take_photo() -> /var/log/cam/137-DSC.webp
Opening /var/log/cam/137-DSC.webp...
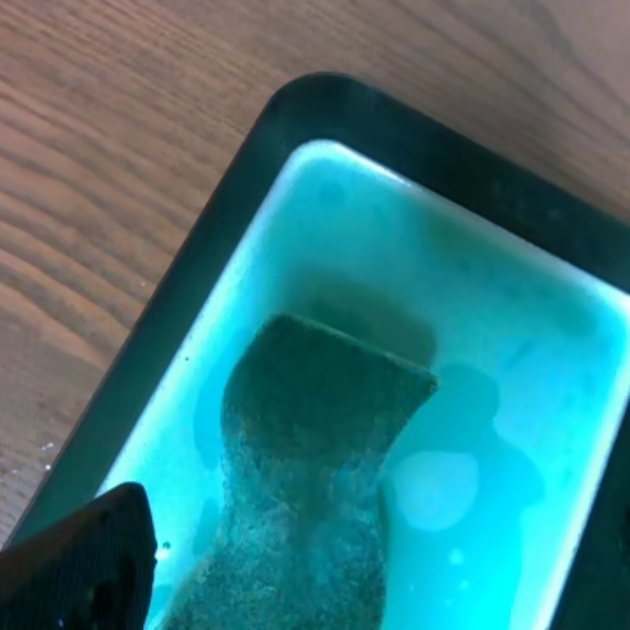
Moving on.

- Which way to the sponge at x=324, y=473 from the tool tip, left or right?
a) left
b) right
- a)
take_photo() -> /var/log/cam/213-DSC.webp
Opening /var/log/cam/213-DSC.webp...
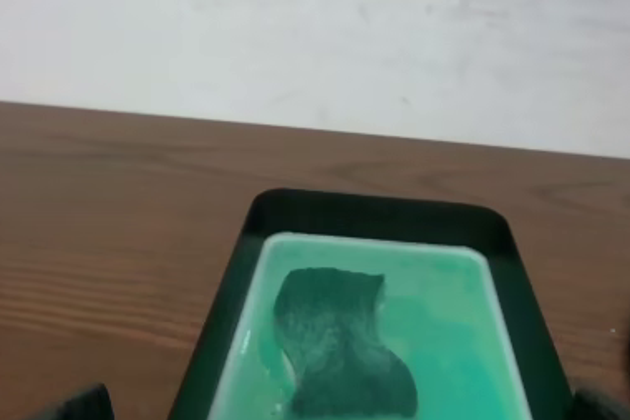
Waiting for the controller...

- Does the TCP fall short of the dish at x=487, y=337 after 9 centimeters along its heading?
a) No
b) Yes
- b)
